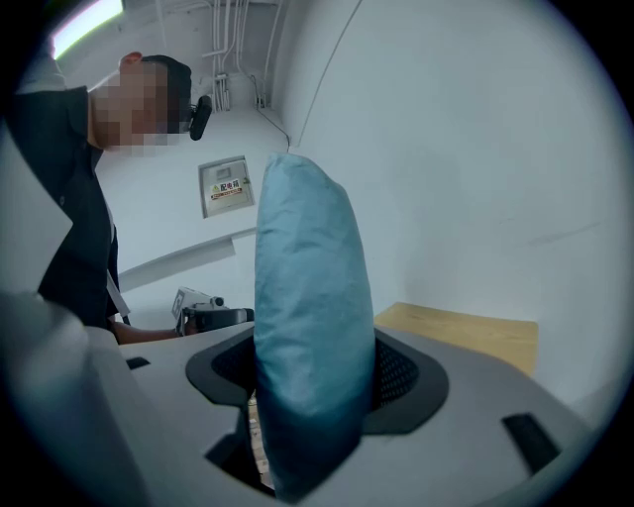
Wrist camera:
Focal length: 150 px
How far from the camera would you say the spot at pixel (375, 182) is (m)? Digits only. 0.629
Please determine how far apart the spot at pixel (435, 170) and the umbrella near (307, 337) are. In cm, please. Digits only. 58.1
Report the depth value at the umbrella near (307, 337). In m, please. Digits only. 0.065
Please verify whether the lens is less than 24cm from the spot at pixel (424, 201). No
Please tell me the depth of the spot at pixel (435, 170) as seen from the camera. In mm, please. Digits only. 378
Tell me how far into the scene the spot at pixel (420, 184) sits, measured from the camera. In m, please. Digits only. 0.446
